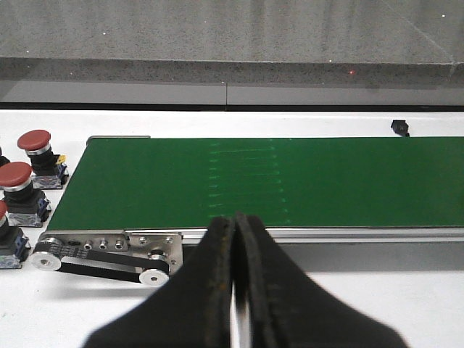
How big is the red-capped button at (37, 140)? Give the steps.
Actual size: about 3.6 cm
Edge pixels: (18, 140), (49, 140)
Size in the image = 49 - 18 = 31 px
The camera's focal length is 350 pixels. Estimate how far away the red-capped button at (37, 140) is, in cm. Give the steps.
Depth = focal length * actual size / size in the image = 350 * 3.6 / 31 = 40.6 cm
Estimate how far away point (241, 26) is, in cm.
71.6
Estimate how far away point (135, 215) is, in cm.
35.3
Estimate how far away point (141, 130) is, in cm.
59.0
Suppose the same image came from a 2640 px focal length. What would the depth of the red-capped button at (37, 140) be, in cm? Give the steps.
Depth = focal length * actual size / size in the image = 2640 * 3.6 / 31 = 306.6 cm
